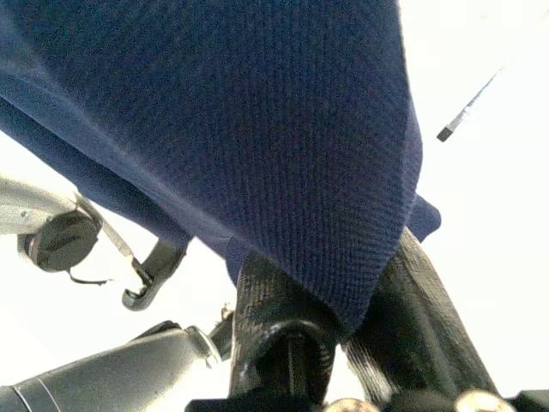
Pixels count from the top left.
### What's the range from the camera to the surface at (117, 396), in cm?
26.9

### Find the distance between the surface at (16, 209) and the camera. Measure in cm.
37.4

### Estimate how far from the lens the surface at (165, 287) is. Measure in cm.
77.4

### What's the range from the camera to the surface at (456, 136), in cm?
80.7

### What's the range from the camera to the surface at (146, 310), in cm?
75.4

### 10 centimeters: is the surface at (26, 381) farther than that from the camera?
Yes.

### If you stretched a string from the surface at (85, 212) straight to the surface at (117, 396), how long would it be, in cm?
26.9

### Report the depth value at the surface at (85, 212). Measure in cm.
46.0

